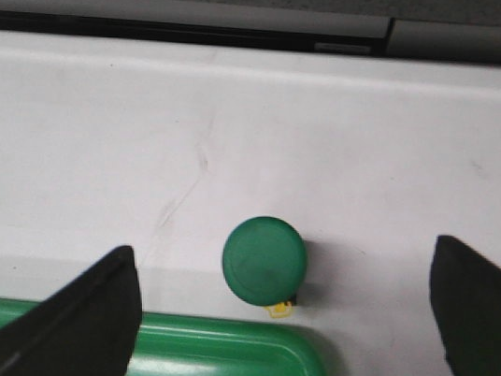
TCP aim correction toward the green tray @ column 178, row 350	0.060 m to the left and 0.122 m down.
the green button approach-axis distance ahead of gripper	0.075 m.
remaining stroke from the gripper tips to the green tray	0.102 m.
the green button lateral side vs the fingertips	Left.
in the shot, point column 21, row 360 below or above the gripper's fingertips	Below.
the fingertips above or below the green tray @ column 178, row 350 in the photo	Above.
